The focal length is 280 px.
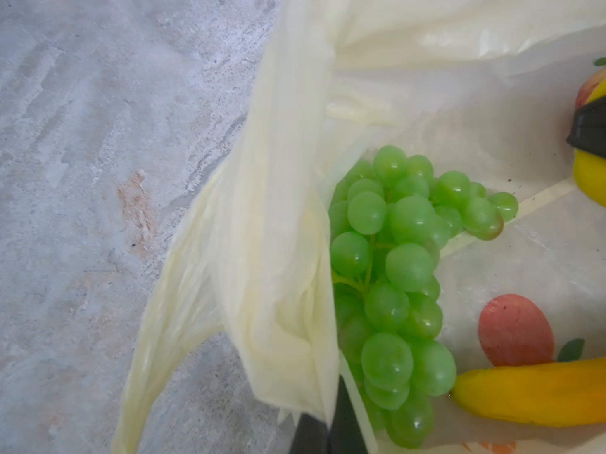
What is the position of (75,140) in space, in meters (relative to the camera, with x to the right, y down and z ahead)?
(-0.156, -0.057, 0.212)

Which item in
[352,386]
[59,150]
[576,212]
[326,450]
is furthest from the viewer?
[59,150]

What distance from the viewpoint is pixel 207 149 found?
203mm

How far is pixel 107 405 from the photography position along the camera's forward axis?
0.520ft

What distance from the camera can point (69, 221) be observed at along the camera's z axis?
0.193 m

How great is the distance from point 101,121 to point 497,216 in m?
0.273

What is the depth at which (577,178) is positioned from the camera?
0.113m

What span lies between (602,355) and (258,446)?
0.200m

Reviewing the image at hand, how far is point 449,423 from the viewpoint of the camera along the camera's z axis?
139 mm

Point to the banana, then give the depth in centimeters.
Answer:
[584,386], 11.7 centimeters

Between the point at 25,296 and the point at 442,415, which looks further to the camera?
the point at 25,296

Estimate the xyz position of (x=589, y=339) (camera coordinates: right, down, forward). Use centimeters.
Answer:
(17.0, 6.2, 14.6)

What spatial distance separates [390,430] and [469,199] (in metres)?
0.115

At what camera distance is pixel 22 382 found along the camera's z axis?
166 millimetres

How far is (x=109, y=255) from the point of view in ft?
0.604

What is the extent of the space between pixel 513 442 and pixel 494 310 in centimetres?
6.2

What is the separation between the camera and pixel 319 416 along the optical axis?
73 mm

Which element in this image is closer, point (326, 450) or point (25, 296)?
point (326, 450)
